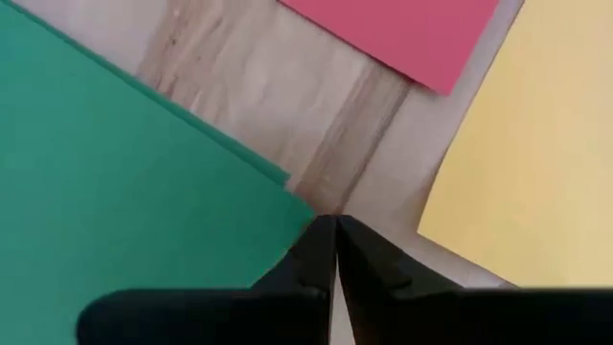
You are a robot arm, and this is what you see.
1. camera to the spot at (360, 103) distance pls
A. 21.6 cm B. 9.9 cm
B
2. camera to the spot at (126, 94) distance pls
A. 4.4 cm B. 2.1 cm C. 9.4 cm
C
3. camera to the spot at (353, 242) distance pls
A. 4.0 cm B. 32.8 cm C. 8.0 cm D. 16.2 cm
C
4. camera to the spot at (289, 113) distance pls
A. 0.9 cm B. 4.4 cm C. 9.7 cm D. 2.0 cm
C
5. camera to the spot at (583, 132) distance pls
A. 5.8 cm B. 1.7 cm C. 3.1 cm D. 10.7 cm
D
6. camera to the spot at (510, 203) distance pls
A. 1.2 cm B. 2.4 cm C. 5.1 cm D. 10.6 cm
D
